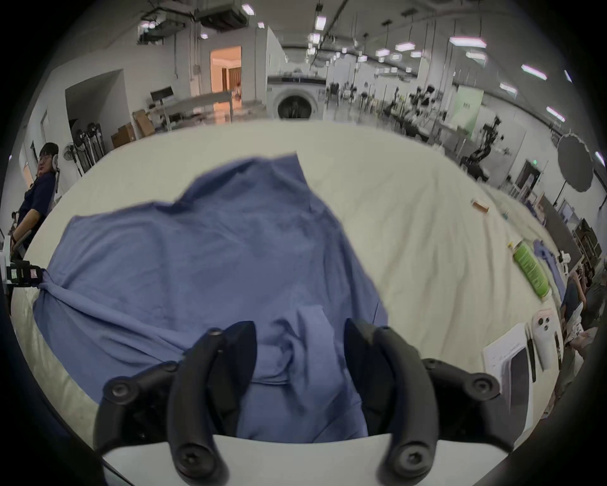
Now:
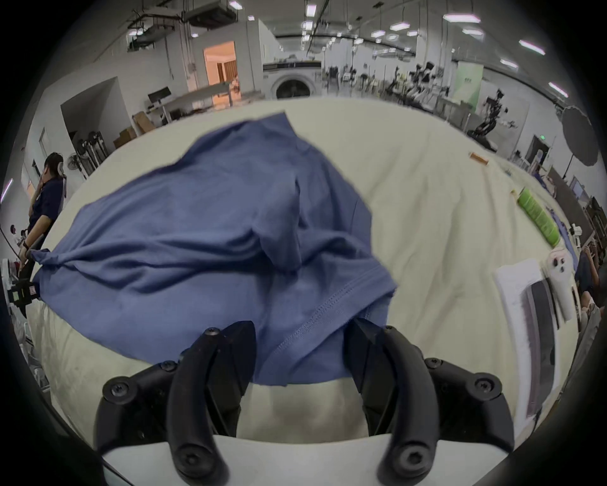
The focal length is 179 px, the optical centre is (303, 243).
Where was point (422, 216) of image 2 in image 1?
[430, 301]
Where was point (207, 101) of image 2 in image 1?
[208, 107]
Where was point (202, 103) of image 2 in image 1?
[202, 109]
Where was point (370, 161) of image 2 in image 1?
[384, 229]
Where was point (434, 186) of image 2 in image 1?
[442, 259]
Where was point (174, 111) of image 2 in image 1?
[174, 115]
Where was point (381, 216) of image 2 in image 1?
[394, 306]
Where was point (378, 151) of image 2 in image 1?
[391, 213]
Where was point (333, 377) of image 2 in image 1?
[337, 436]
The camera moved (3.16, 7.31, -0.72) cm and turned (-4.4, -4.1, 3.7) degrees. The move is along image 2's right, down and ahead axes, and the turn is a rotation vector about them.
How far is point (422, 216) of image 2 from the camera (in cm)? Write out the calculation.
Match in image 1: (430, 301)
Lens distortion: too large to triangulate
Estimated depth: about 16.6 cm
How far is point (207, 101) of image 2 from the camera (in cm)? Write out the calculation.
Match in image 1: (208, 107)
Lens distortion: too large to triangulate
Estimated depth: about 445.9 cm
